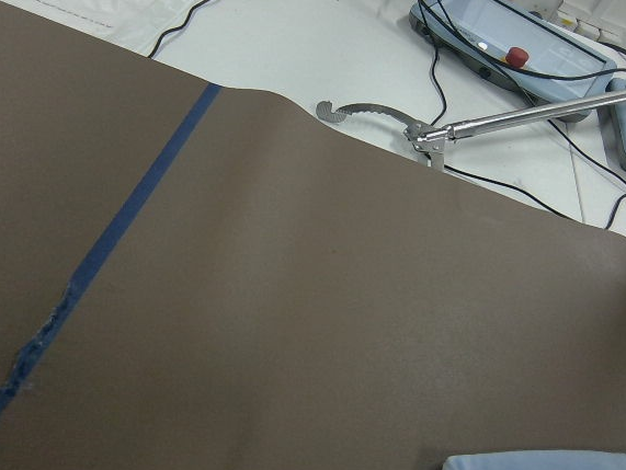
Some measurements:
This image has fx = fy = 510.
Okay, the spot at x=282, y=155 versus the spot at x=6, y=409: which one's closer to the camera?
spot at x=6, y=409

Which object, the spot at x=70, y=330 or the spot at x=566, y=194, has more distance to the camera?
spot at x=566, y=194

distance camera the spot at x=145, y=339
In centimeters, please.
24.8

